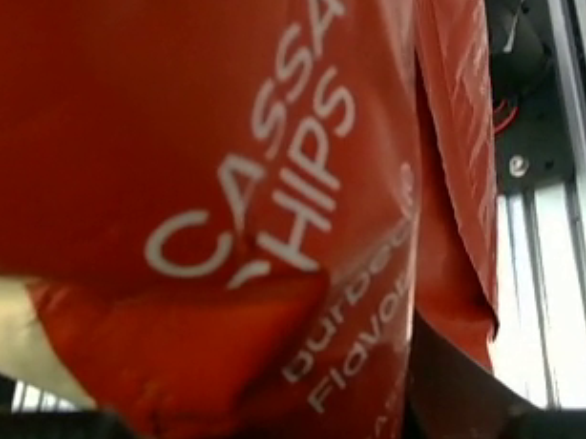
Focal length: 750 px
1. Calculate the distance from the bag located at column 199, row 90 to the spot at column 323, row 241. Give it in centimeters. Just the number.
1.6
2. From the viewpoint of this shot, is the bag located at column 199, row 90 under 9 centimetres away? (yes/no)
yes
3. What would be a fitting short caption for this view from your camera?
A shiny red bag of cassava chips fills most of a close-up view.
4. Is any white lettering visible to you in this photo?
Yes, there is white lettering in view.
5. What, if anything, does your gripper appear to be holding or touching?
A red bag of chips
